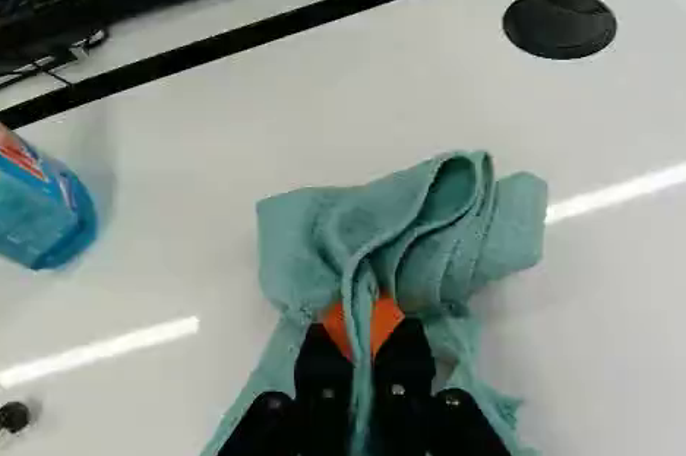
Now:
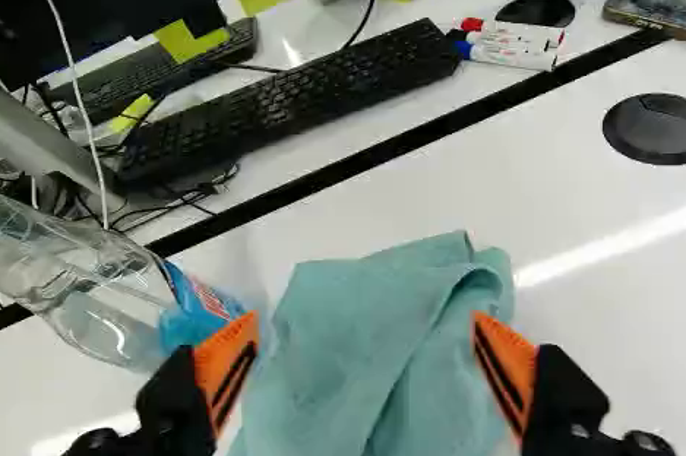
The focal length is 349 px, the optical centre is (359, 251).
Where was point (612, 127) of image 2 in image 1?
[512, 20]
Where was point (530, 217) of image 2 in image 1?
[410, 102]
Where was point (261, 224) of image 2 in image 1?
[123, 99]
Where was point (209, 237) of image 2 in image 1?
[61, 110]
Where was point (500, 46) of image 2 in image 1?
out of view
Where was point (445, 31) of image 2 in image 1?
out of view
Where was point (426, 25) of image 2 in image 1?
out of view
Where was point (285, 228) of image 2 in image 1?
[149, 103]
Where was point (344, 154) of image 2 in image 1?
[229, 27]
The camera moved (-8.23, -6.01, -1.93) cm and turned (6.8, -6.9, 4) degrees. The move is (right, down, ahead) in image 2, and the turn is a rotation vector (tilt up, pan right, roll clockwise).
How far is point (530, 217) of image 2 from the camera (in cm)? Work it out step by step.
Match in image 1: (410, 102)
Lens distortion: small
Without the rotation = (410, 102) rotated by (-6.8, 6.9, -4) degrees = (442, 142)
Parallax in x = 442 - 530 = -88 px
Pixels from centre = 442 - 359 = 83 px
Depth = (focal length * move right - pixels from centre * move ahead) / parallax = (349 * (-8.23) - 83 * (-1.93)) / (-88) = (-2872.27 - (-160.19)) / (-88) = -2712.08 / (-88) = 30.8 cm
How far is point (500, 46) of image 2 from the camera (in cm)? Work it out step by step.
Match in image 1: out of view, so can't triangulate
Depth: about 39.5 cm
